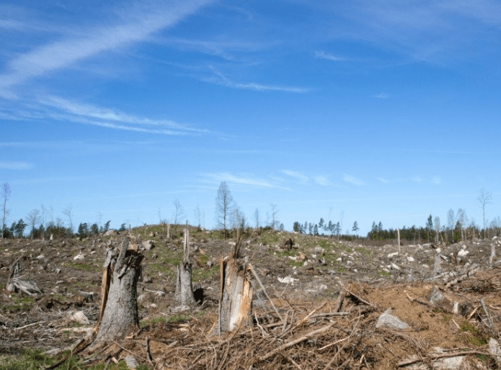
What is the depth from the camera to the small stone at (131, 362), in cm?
652.0
